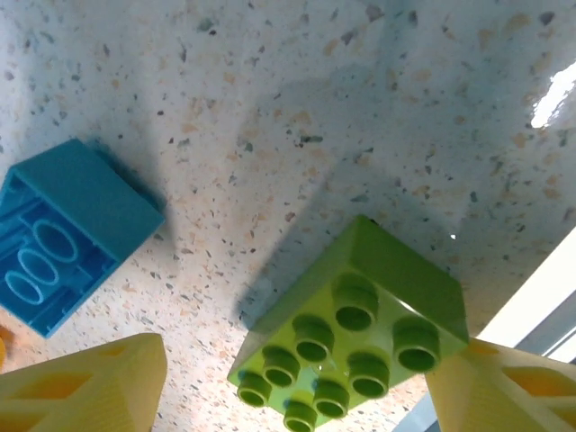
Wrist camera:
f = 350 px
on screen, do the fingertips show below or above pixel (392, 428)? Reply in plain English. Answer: The fingertips appear above pixel (392, 428) in the photo.
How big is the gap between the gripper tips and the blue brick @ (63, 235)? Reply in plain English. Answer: The blue brick @ (63, 235) lies roughly 67 mm from the fingertips.
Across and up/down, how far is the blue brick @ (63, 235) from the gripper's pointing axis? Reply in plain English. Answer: Aligning the claw with the blue brick @ (63, 235) in the tool frame takes 60 mm to the left and 28 mm up.
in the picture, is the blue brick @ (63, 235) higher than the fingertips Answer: Yes.
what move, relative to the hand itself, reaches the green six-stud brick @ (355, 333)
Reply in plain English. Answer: Getting the fingertips onto the green six-stud brick @ (355, 333) requires moving 14 mm to the right, 14 mm up and 8 mm back.
